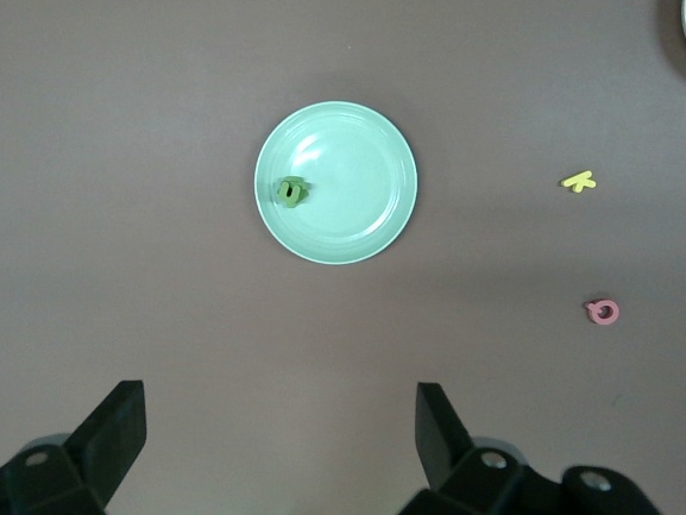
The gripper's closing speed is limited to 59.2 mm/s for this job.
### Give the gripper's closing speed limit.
59.2 mm/s

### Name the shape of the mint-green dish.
Round.

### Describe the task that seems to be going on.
The gripper seems to be placing small letter-shaped pieces onto a plate.

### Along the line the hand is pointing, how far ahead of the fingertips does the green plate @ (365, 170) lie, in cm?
42.7 cm

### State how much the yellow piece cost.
Can't tell from the photo.

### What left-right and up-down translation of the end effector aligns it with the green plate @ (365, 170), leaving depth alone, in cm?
8.0 cm to the right / 10.6 cm up

